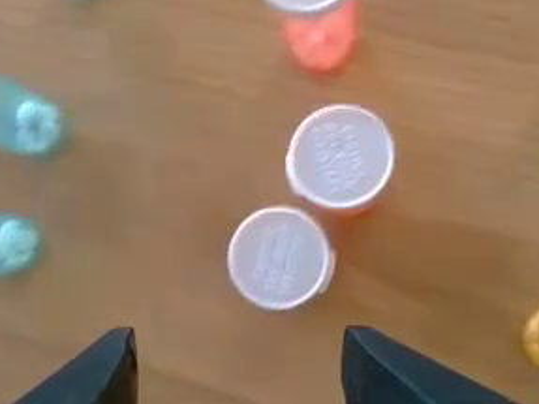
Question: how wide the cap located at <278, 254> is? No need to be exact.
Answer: approximately 26 millimeters

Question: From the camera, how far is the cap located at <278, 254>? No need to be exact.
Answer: approximately 156 millimeters

